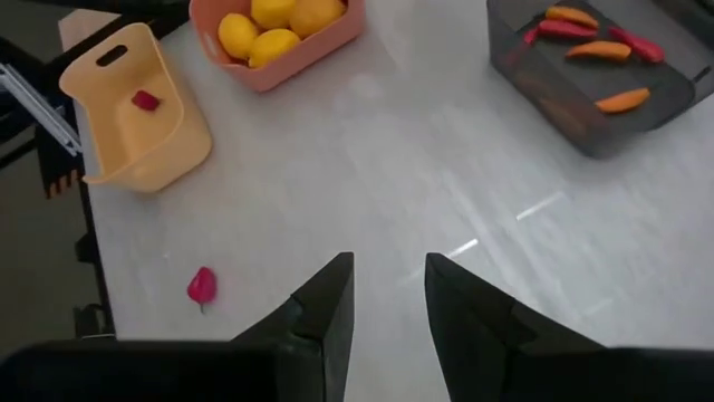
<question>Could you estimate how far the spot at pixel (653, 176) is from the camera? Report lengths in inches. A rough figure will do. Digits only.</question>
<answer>13</answer>
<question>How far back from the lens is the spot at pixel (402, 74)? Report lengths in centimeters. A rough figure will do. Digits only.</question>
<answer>43</answer>
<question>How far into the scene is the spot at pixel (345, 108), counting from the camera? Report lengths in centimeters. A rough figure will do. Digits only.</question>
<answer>44</answer>
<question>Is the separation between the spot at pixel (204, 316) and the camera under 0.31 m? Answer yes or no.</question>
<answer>no</answer>
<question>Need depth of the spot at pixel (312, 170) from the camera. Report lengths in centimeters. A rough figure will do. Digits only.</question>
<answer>43</answer>
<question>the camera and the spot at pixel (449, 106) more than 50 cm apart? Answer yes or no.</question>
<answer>no</answer>
